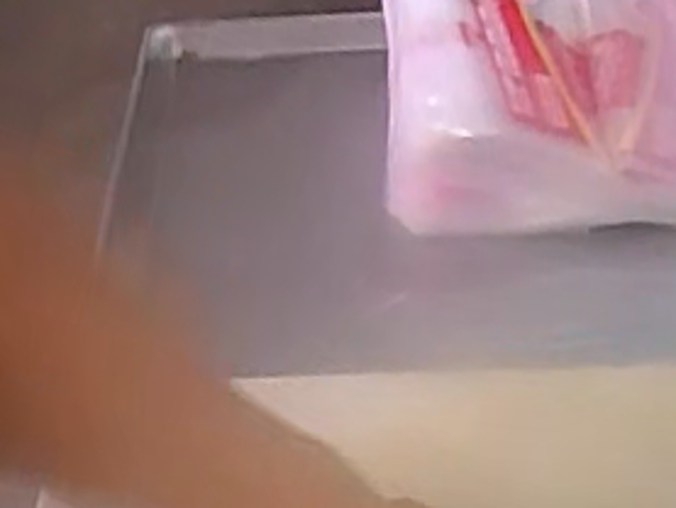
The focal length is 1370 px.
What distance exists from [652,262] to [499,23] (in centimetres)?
13.0

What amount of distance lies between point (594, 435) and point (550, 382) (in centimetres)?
3.5

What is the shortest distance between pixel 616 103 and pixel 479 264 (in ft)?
0.318

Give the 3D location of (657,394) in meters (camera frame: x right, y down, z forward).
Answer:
(0.118, 0.051, 0.506)

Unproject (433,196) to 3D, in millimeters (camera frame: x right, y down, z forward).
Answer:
(42, -26, 603)

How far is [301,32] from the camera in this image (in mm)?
748

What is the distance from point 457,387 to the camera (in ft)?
1.691

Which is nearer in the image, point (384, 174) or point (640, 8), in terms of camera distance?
point (384, 174)

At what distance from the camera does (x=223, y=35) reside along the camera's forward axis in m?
0.748

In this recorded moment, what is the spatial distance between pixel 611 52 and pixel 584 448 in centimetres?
23.9

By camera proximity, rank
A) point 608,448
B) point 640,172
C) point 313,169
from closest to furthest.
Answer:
point 608,448 → point 640,172 → point 313,169

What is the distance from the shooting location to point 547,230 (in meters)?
0.610

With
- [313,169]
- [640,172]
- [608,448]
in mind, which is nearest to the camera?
[608,448]

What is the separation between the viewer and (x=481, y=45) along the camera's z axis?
61.7cm

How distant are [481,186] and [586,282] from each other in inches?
2.53

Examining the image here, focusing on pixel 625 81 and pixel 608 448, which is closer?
pixel 608 448

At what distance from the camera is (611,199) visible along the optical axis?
58.9 cm

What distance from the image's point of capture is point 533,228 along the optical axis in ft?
1.997

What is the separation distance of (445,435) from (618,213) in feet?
0.531

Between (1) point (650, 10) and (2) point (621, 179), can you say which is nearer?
(2) point (621, 179)

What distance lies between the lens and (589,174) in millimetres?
575

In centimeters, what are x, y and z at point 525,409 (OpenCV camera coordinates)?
(6.9, 5.6, 50.1)

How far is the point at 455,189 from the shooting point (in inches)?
23.43
